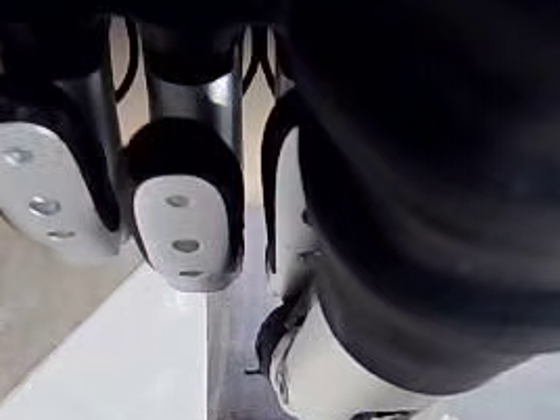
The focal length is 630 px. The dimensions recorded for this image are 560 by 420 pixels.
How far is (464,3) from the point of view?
50mm

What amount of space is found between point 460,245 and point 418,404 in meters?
0.04

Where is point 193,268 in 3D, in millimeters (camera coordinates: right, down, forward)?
(-16, 12, 120)

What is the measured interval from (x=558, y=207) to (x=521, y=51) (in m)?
0.01

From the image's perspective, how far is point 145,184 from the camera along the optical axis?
9.7 centimetres

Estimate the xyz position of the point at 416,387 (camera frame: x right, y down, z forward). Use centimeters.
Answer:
(2.0, 2.6, 8.7)

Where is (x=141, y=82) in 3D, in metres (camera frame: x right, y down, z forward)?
(-0.031, -0.027, 0.146)

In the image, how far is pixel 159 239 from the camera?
110 mm

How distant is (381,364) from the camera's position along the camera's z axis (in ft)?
0.28

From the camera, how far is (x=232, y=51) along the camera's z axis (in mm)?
103

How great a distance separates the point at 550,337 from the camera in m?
0.07

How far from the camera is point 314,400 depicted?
11.3 cm

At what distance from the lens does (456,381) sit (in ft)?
0.27

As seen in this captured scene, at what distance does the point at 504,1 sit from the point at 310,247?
53mm

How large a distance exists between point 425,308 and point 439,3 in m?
0.03

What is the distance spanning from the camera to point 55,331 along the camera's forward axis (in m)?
0.16
